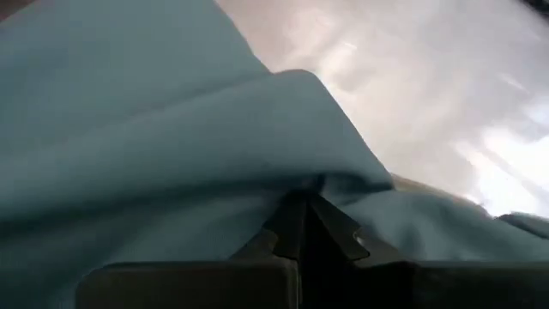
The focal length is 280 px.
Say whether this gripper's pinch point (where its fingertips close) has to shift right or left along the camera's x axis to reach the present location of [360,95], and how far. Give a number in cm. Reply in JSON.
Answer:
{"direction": "right", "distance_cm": 3.8}

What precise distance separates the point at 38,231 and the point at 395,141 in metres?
0.158

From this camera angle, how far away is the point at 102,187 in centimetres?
9.5

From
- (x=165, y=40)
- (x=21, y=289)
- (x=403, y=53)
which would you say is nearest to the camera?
(x=21, y=289)

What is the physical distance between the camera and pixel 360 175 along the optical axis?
0.129 m

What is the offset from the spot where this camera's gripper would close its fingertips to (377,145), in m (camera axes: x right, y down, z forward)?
(0.043, -0.025, 0.036)

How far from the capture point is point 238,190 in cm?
11.4

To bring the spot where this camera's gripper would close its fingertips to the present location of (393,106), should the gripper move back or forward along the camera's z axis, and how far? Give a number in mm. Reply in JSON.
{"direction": "forward", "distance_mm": 52}

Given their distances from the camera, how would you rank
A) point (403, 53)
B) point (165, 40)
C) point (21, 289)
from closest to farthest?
1. point (21, 289)
2. point (165, 40)
3. point (403, 53)

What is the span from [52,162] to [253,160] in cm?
6.8

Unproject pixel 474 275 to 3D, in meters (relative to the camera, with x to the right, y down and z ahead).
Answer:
(0.025, 0.015, 0.035)

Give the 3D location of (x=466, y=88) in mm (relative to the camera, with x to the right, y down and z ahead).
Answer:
(132, -48, 192)

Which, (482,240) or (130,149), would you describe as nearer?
(130,149)

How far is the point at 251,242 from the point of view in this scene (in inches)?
2.61

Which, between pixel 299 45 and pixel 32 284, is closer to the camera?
pixel 32 284

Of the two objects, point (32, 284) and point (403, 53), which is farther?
point (403, 53)

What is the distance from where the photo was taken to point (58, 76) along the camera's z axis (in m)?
0.110

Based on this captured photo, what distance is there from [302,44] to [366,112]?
0.054m

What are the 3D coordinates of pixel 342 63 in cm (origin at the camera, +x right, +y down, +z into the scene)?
(3.9, -5.6, 16.5)

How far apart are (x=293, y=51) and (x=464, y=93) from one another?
0.125 meters

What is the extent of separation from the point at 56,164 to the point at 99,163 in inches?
0.51

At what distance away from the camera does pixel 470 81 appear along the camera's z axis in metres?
0.198

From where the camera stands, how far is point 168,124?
105mm

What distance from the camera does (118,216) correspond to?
9.9 cm

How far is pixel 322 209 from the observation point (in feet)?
0.287

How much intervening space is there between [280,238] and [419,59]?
0.177 m

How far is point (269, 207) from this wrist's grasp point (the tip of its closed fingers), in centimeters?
1.5
